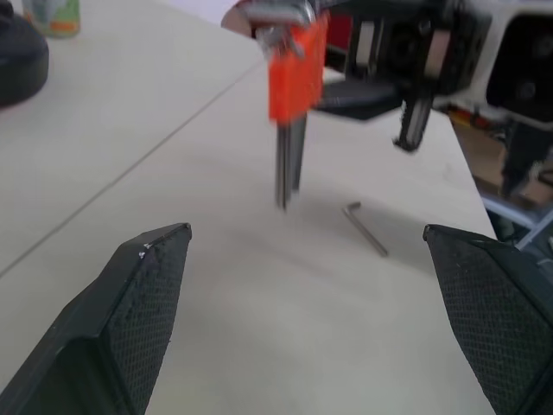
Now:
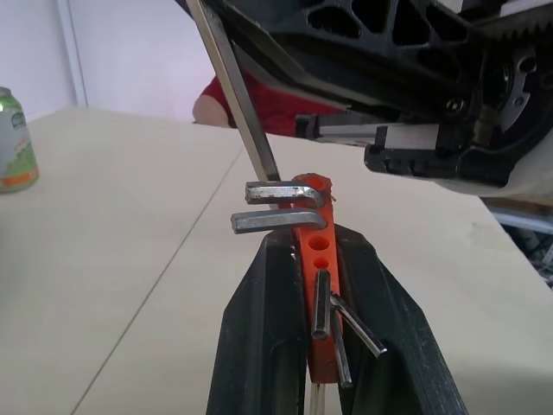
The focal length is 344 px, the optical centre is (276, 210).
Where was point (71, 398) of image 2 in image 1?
[104, 181]
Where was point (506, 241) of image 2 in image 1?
[471, 185]
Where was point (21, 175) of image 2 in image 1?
[67, 23]
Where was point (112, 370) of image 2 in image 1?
[135, 174]
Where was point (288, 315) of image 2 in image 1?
on the gripper
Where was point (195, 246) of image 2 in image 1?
[210, 117]
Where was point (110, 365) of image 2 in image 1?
[134, 170]
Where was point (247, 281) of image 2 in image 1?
on the gripper
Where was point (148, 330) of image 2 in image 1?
[165, 158]
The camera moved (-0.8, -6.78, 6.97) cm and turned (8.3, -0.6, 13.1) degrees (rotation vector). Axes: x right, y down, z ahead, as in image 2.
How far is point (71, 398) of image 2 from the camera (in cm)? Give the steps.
In image 1: (104, 181)
Lens distortion: small
With the camera's turn undone = (104, 181) rotated by (-8.3, 0.6, -13.1) degrees = (111, 270)
Shift in y = 270 - 398 = -128 px
Pixels from centre = 270 - 210 = 60 px
Depth = (focal length × move down - pixels from centre × move ahead) / shift = (344 × (-6.78) - 60 × 6.97) / (-128) = (-2332.32 - 418.2) / (-128) = -2750.52 / (-128) = 21.5 cm
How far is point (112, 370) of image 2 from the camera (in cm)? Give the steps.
In image 1: (135, 174)
Lens distortion: small
With the camera's turn undone = (135, 174) rotated by (-8.3, 0.6, -13.1) degrees = (140, 256)
Shift in y = 256 - 370 = -114 px
Pixels from centre = 256 - 210 = 46 px
Depth = (focal length × move down - pixels from centre × move ahead) / shift = (344 × (-6.78) - 46 × 6.97) / (-114) = (-2332.32 - 320.62) / (-114) = -2652.94 / (-114) = 23.3 cm
